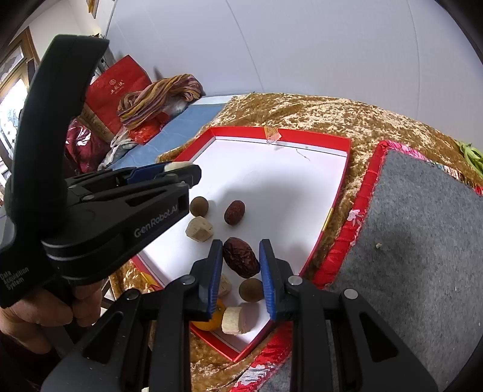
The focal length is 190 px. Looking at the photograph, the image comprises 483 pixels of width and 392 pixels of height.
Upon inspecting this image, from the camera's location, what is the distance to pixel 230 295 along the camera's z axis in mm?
157

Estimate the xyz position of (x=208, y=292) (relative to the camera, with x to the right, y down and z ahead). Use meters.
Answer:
(-0.013, 0.040, 0.072)

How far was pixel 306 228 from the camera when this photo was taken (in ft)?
0.58

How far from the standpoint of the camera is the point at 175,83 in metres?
0.56

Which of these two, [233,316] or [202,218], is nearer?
[233,316]

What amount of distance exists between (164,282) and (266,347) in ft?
0.46

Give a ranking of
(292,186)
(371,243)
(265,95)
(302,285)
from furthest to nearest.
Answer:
1. (265,95)
2. (292,186)
3. (371,243)
4. (302,285)

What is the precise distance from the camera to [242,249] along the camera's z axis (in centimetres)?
11.6

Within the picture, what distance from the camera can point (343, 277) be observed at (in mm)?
128

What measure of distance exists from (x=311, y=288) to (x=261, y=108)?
0.39 m

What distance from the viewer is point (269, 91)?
17.29 inches

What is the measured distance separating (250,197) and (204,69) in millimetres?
549

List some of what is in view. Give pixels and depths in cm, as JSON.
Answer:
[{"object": "wrinkled dark-red date", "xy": [242, 257], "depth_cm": 11.2}]

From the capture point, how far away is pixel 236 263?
0.367 ft

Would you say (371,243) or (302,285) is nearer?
(302,285)

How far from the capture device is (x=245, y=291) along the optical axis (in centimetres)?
14.5

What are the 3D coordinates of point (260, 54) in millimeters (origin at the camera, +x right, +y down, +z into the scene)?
(55, -361, 354)

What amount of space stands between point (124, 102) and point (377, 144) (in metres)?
0.75
